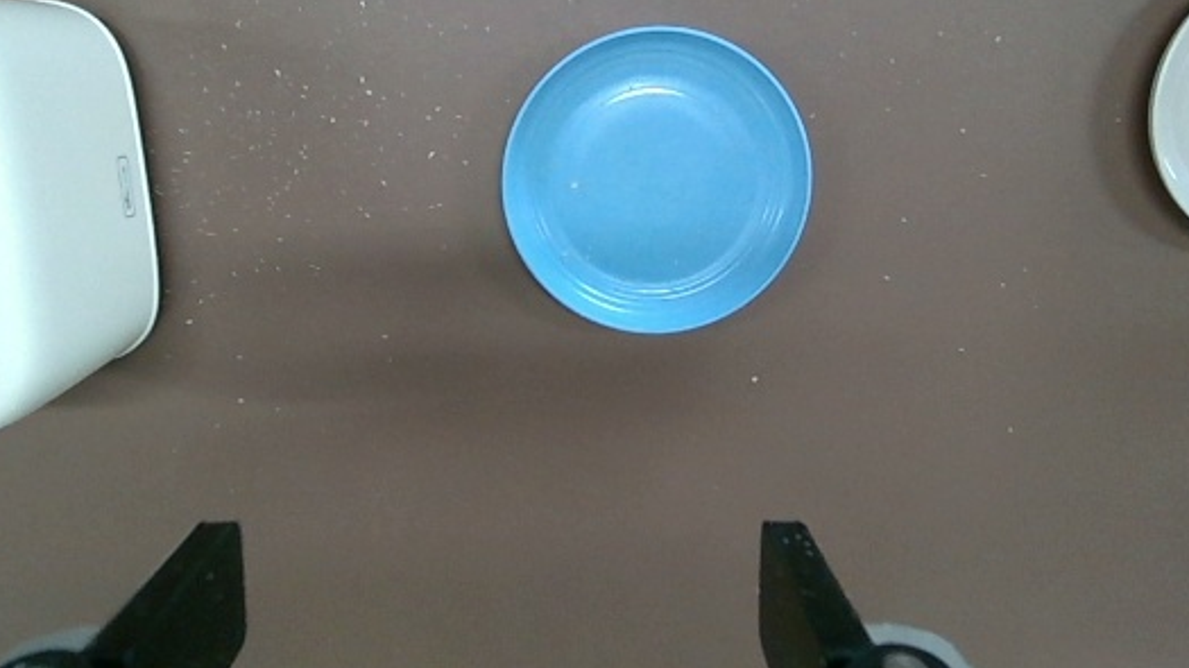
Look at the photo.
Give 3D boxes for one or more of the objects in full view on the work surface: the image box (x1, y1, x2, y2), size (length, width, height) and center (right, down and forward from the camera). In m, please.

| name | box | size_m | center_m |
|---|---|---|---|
| blue plate | [503, 27, 813, 333] | [0.192, 0.191, 0.021] | [0.041, -0.099, 0.566] |

